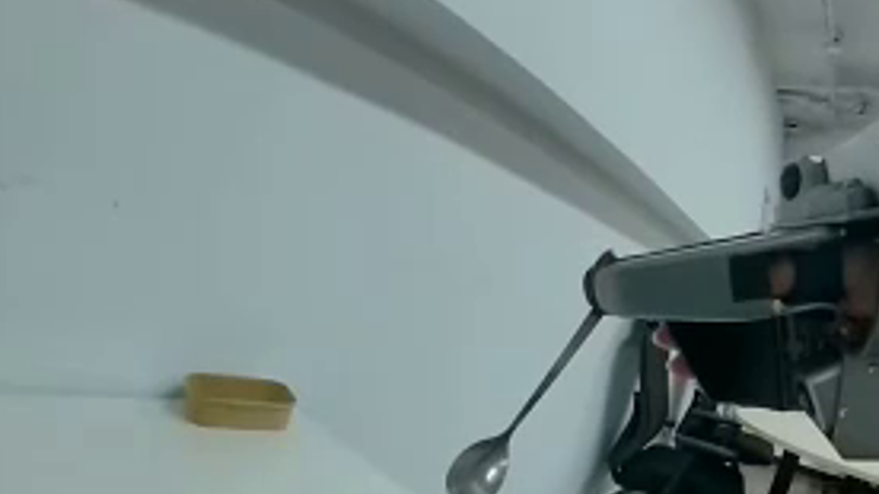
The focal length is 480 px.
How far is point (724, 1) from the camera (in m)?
1.907
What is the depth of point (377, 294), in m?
0.985
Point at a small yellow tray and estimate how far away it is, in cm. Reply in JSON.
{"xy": [265, 412], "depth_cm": 70.4}
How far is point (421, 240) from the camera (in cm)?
103.8
